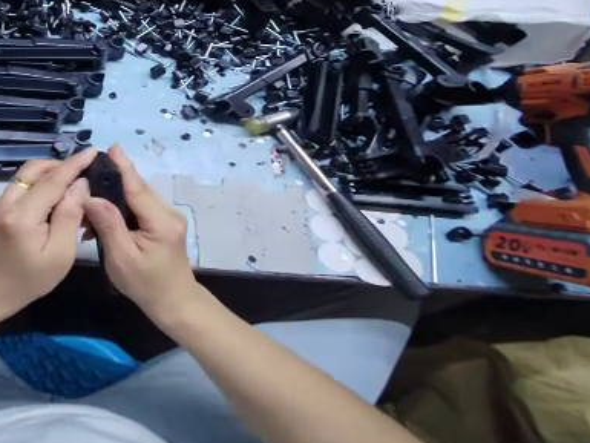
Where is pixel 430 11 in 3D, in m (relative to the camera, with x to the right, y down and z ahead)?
(0.178, -0.349, 0.659)

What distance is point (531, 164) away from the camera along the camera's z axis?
2.273 feet

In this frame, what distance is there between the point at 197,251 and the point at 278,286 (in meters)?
0.127

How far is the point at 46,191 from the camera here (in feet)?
0.897

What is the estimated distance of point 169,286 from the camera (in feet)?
1.103

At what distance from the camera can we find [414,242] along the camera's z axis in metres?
0.584

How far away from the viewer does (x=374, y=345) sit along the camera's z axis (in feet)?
2.069

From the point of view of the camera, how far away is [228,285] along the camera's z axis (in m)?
0.555

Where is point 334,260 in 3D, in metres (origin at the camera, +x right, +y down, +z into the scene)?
(0.028, 0.043, 0.535)

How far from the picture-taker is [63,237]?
283 millimetres

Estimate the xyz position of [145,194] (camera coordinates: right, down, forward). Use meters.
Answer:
(-0.091, -0.017, 0.315)

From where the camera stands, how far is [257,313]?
1.945ft

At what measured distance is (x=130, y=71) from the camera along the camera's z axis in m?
0.498

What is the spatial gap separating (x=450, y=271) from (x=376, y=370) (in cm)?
15.8

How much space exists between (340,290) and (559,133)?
0.284 metres
